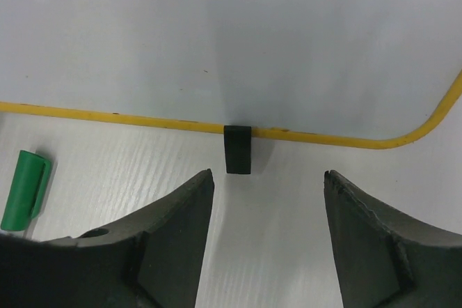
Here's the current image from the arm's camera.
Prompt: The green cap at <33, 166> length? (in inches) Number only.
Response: 1.6

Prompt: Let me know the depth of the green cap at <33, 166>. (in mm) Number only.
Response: 161

